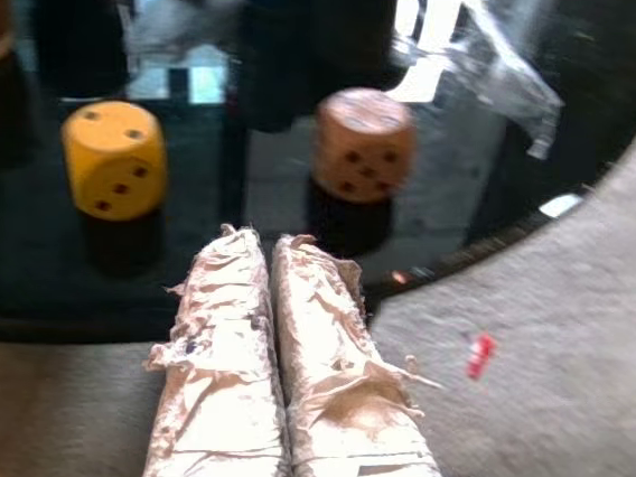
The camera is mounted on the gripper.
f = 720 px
[INFO] depth at the yellow die @ (114, 158): 14.9 inches
[INFO] the tan die @ (363, 142) depth: 16.4 inches
[INFO] pixel (208, 28) depth from viewpoint: 22.8 inches
[INFO] depth at pixel (261, 89): 20.8 inches
[INFO] deeper object, pixel (13, 407) vs pixel (596, 44): pixel (13, 407)
[INFO] viewer distance to pixel (363, 252): 16.6 inches
[INFO] pixel (465, 199)-to-pixel (529, 12) depth gap: 7.0 inches
